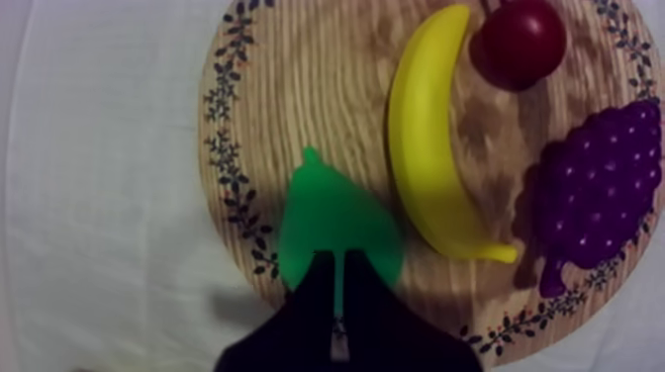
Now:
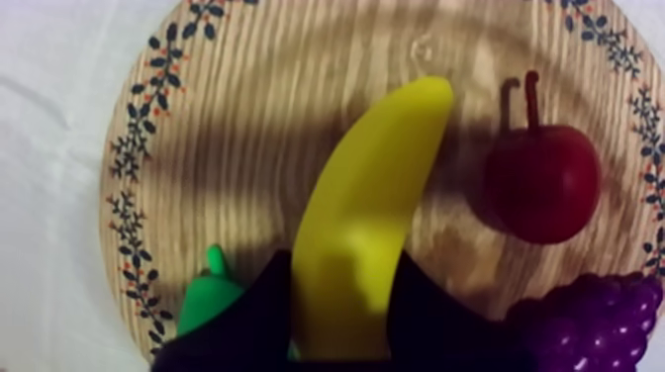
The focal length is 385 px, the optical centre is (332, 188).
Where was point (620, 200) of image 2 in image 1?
[595, 50]
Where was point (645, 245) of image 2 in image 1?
[631, 81]
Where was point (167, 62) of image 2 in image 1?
[241, 29]
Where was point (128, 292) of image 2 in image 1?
[229, 218]
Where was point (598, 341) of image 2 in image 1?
[613, 139]
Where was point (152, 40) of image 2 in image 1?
[226, 16]
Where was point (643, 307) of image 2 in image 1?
[642, 114]
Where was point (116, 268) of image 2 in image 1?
[217, 199]
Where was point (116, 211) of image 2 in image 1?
[213, 149]
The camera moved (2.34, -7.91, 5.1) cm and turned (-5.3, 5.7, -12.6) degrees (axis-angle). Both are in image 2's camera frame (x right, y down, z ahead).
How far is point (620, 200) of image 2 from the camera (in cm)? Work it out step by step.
Match in image 1: (595, 50)
Lens distortion: too large to triangulate
Depth ~ 15.9 cm
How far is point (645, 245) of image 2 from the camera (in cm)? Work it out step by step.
Match in image 1: (631, 81)
Lens distortion: too large to triangulate
Depth ~ 15.8 cm
